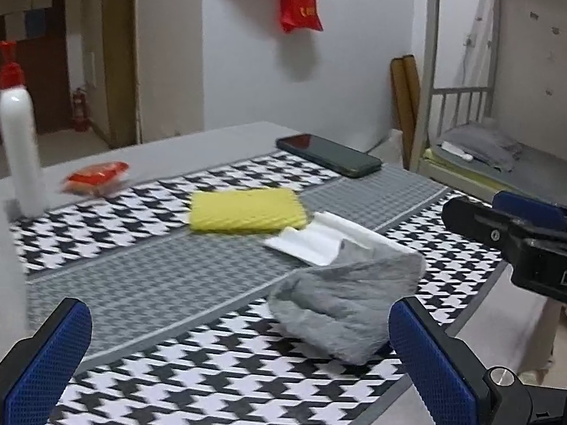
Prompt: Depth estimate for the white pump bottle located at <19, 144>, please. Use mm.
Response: 325 mm

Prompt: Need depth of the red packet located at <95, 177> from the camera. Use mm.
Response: 414 mm

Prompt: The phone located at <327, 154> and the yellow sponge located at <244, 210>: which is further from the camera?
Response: the phone

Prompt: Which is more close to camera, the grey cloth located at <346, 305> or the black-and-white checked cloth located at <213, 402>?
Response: the black-and-white checked cloth

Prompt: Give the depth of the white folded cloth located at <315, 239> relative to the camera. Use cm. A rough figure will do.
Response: 31 cm

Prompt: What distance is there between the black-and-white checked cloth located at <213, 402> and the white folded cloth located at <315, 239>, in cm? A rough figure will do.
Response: 18 cm

